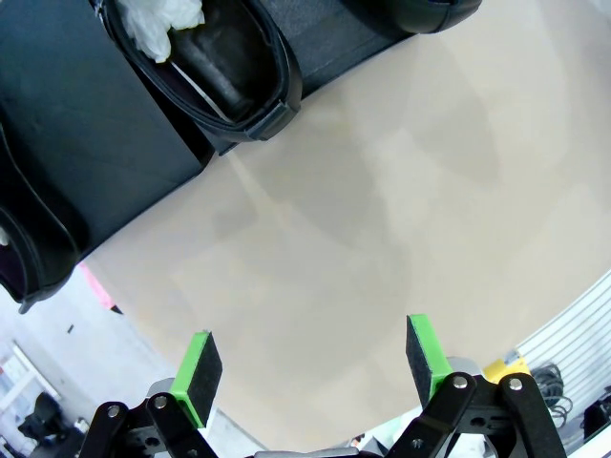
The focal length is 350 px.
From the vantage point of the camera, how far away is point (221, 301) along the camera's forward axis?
0.366 metres

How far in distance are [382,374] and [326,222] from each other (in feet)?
0.658

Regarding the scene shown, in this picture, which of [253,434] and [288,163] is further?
[253,434]

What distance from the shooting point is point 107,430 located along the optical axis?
0.246ft

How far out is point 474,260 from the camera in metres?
0.339

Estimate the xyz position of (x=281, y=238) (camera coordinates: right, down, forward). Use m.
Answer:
(-0.026, 0.003, 0.341)

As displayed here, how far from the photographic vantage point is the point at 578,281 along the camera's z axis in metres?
0.342

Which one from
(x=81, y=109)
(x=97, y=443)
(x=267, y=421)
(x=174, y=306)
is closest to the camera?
(x=97, y=443)

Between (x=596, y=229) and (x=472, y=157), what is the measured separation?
207 mm

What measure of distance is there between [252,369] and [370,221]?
0.739ft

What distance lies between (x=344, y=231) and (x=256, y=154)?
112 millimetres

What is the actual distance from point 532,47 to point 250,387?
1.668ft

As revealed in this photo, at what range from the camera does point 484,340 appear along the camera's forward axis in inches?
14.53

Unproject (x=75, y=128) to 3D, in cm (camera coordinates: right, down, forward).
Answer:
(-19.0, -8.8, 23.1)

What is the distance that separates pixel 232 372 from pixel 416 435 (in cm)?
36.6

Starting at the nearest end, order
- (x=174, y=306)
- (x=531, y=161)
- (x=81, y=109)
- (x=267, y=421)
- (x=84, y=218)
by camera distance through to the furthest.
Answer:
(x=81, y=109), (x=84, y=218), (x=531, y=161), (x=174, y=306), (x=267, y=421)

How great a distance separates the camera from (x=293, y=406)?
1.343 feet

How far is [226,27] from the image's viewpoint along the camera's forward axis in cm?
18.5

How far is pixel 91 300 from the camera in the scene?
1.461 metres

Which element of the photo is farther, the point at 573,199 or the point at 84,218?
the point at 573,199

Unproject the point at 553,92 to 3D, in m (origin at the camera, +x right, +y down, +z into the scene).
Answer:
(0.260, -0.151, 0.278)

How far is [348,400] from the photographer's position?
402 mm
